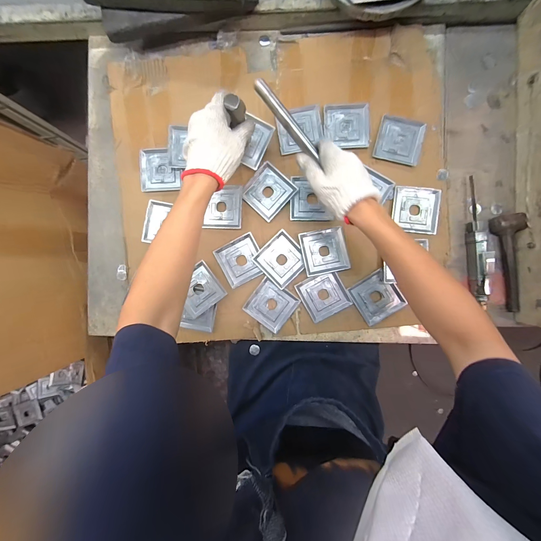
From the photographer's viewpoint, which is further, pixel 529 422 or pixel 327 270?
pixel 327 270

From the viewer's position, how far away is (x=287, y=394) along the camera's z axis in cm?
45.7

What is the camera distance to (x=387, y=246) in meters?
0.34

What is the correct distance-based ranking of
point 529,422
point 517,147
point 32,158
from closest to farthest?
1. point 529,422
2. point 517,147
3. point 32,158

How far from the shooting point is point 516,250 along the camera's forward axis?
0.45 meters

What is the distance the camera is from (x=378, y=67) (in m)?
0.48

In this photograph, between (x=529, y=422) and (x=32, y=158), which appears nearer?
(x=529, y=422)

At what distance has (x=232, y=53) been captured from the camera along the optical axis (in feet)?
1.62

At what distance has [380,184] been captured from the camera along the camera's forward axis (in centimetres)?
48.1

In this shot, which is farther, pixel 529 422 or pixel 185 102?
pixel 185 102

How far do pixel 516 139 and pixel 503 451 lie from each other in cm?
56.0

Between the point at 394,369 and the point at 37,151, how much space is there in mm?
1521

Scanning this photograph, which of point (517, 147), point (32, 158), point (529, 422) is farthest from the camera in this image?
point (32, 158)

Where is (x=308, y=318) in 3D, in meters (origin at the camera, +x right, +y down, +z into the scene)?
(0.080, 0.101, 0.494)

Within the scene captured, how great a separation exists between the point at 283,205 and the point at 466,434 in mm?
431

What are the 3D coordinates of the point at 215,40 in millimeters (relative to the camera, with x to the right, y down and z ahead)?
(-116, -483, 493)

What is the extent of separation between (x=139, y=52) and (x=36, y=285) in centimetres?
55.6

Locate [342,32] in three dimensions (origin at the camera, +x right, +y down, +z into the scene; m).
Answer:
(0.146, -0.486, 0.481)

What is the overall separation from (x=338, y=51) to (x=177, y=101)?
347 mm

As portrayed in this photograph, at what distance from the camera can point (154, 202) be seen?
0.51 meters

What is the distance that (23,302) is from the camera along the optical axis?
0.50 m

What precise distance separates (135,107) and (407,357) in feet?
4.57

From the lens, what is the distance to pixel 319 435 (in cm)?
38.5
